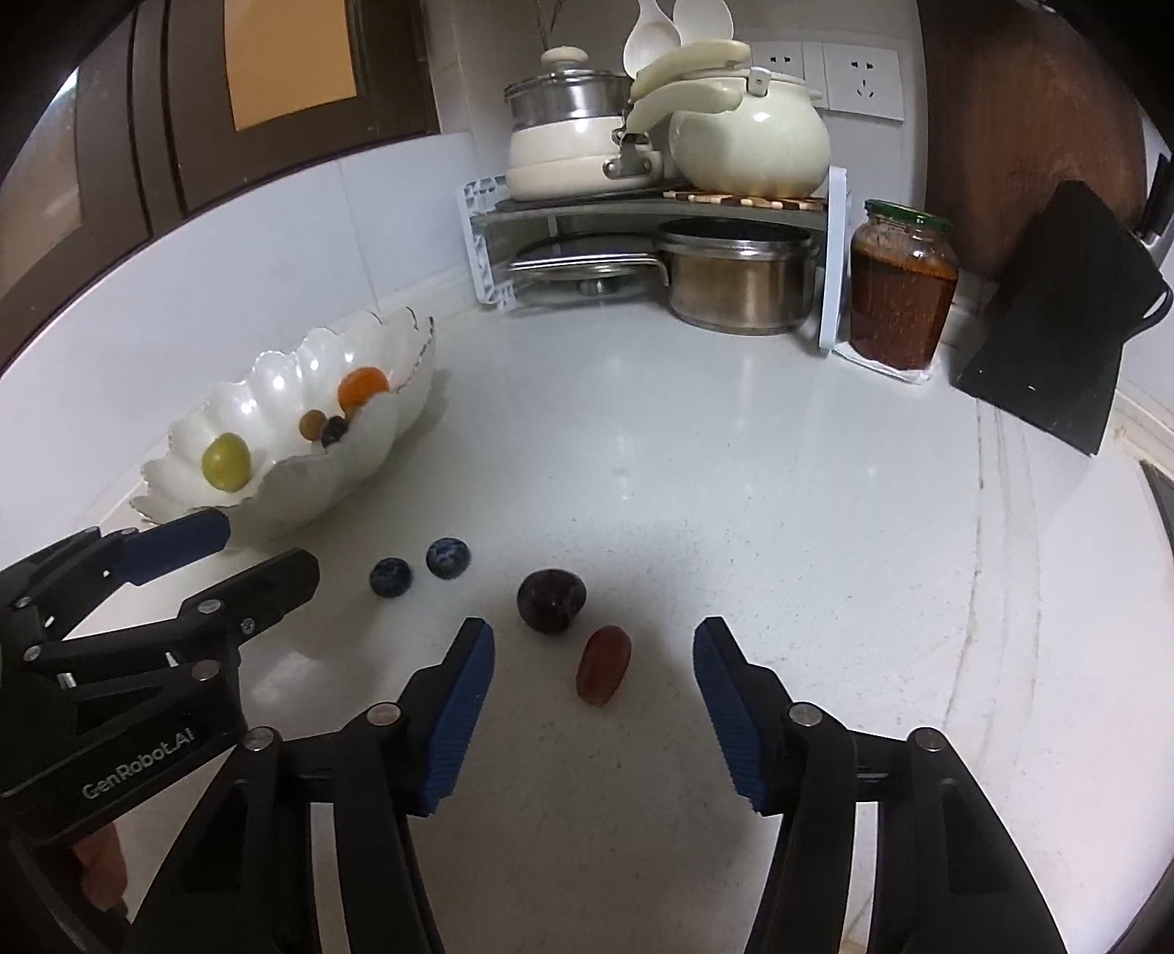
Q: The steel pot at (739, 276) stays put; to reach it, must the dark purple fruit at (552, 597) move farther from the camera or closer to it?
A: Farther
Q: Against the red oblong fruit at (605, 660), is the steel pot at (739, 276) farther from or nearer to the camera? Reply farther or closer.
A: Farther
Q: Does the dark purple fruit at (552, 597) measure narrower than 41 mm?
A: Yes
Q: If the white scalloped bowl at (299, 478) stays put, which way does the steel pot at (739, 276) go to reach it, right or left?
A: Left
